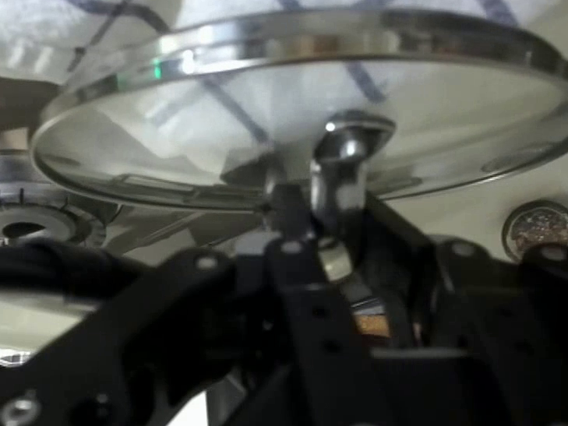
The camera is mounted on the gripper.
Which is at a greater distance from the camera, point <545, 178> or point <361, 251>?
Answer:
point <545, 178>
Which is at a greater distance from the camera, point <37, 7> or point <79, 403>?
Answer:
point <37, 7>
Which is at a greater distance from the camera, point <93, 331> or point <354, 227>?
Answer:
point <354, 227>
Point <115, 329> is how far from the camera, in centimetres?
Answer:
10.0 centimetres
